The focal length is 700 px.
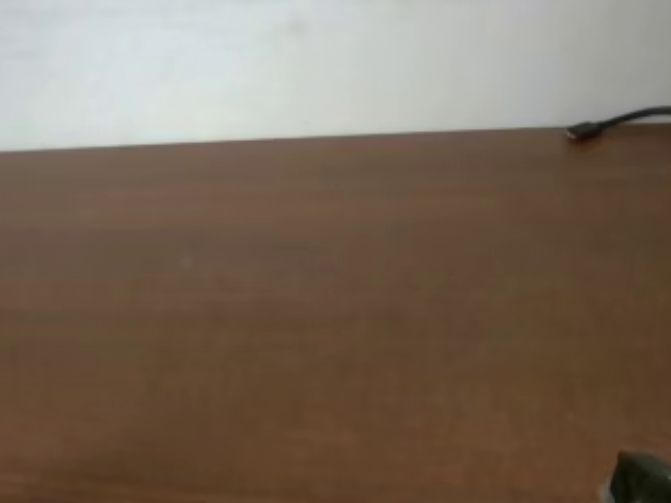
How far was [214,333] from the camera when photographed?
0.403 metres

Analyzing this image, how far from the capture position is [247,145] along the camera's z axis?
625 millimetres

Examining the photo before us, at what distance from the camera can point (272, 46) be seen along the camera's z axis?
1.939 feet

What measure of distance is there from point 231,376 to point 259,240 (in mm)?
139

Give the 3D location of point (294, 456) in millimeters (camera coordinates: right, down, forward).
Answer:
(-19, 93, 323)

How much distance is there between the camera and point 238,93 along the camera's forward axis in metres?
0.616

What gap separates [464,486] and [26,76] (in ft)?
1.741

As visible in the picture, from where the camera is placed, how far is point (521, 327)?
393mm

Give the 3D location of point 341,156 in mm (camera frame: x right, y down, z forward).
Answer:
(4, -80, 593)

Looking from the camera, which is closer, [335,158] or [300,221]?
[300,221]

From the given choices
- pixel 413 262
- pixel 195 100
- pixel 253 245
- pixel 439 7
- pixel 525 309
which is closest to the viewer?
pixel 525 309

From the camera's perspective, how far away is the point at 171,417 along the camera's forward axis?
34.7cm

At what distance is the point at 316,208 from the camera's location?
519mm

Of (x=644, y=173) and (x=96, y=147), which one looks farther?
(x=96, y=147)

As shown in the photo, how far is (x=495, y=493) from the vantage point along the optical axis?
0.989 feet

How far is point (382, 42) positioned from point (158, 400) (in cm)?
36.2

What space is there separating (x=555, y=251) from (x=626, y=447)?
15.9 cm

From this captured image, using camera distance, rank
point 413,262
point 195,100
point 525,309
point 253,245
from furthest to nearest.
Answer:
point 195,100 > point 253,245 > point 413,262 > point 525,309

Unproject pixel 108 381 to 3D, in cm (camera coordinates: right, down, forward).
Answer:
(-12.4, 7.0, 37.3)

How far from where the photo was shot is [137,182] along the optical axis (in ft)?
1.905

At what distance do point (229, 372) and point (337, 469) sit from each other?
88 mm

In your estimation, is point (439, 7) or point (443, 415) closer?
point (443, 415)

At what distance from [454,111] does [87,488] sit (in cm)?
43.6
